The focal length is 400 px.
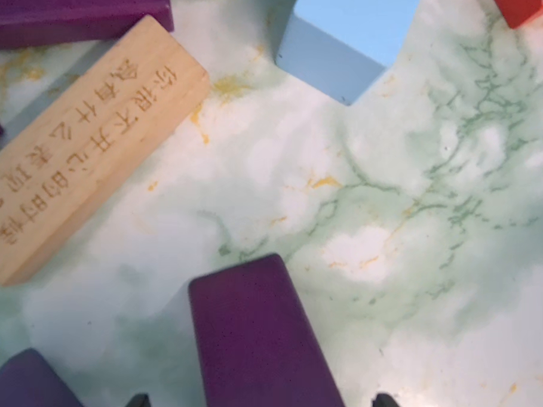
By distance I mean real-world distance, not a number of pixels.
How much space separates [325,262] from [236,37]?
0.074 m

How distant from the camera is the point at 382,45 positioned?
0.106 meters

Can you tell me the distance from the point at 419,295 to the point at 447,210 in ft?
0.092

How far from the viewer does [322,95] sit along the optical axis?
0.134 meters

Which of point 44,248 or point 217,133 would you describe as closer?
point 44,248

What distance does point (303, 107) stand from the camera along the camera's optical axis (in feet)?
0.433

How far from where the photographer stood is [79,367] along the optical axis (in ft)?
0.368

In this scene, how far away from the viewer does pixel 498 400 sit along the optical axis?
132mm

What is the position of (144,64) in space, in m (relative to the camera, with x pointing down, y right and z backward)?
(-0.037, -0.036, -0.110)

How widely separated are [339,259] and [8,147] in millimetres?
99

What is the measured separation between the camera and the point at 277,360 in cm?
9.8

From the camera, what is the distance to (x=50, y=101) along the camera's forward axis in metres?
0.119

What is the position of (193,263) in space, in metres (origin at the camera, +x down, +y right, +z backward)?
(0.017, -0.023, -0.121)

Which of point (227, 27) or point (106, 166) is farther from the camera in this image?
point (227, 27)

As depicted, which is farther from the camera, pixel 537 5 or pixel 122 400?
pixel 537 5

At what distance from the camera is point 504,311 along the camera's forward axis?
13.6 centimetres

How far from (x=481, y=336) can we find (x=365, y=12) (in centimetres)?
10.1

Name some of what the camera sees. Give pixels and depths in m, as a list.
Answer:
- purple wedge (270, 379): 0.095 m
- engraved tan bar (73, 150): 0.105 m
